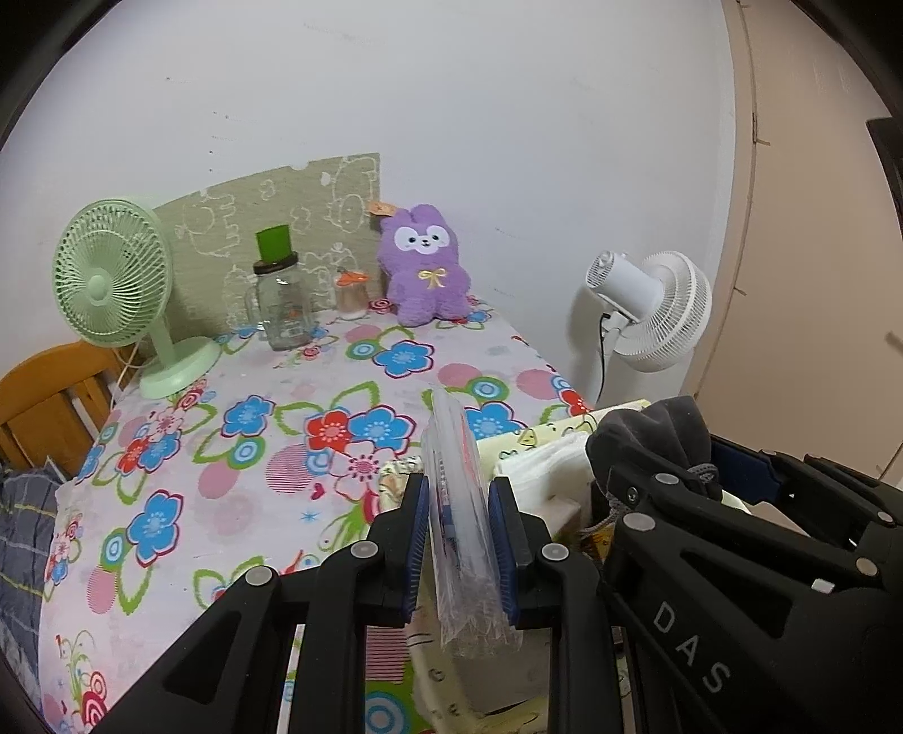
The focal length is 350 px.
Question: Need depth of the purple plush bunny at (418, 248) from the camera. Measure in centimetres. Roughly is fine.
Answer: 52cm

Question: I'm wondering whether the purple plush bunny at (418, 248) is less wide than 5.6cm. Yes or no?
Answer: no

